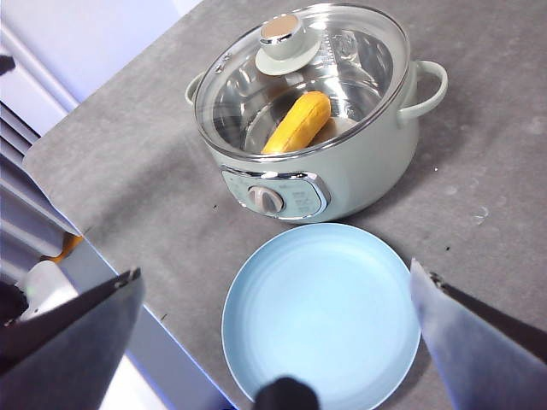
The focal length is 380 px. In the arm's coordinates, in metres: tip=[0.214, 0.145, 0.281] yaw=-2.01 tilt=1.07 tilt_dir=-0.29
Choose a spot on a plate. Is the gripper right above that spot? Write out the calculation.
Plate: at (322, 314)
Where the gripper would land: below the image
Gap right in the image ≈ -0.025 m
Gap up in the image ≈ 0.095 m
Image right, in the arm's axes = (cos(yaw), sin(yaw)) = (cos(-2.01), sin(-2.01)) = (-0.425, -0.905)
Image up, in the arm's axes = (-sin(yaw), cos(yaw)) = (0.905, -0.425)
Move = gap right · image right + gap up · image up = -0.025 · (-0.425, -0.905) + 0.095 · (0.905, -0.425) = (0.097, -0.018) m
Goal = tip + move = (0.214, 0.145) + (0.097, -0.018) = (0.311, 0.127) m
Distance to move = √(0.097² + (-0.018)²) = 0.099 m
Lined up (within 0.02 m)? 0.099 ≥ 0.02, so no
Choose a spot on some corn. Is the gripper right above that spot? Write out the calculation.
Corn: at (297, 123)
Where the gripper would land: below the image
Gap right in the image ≈ -0.026 m
Gap up in the image ≈ 0.292 m
Image right, in the arm's axes = (cos(yaw), sin(yaw)) = (cos(-2.01), sin(-2.01)) = (-0.425, -0.905)
Image up, in the arm's axes = (-sin(yaw), cos(yaw)) = (0.905, -0.425)
Move = gap right · image right + gap up · image up = -0.026 · (-0.425, -0.905) + 0.292 · (0.905, -0.425) = (0.275, -0.101) m
Goal = tip + move = (0.214, 0.145) + (0.275, -0.101) = (0.489, 0.044) m
Distance to move = √(0.275² + (-0.101)²) = 0.293 m
Lined up (within 0.02 m)? 0.293 ≥ 0.02, so no
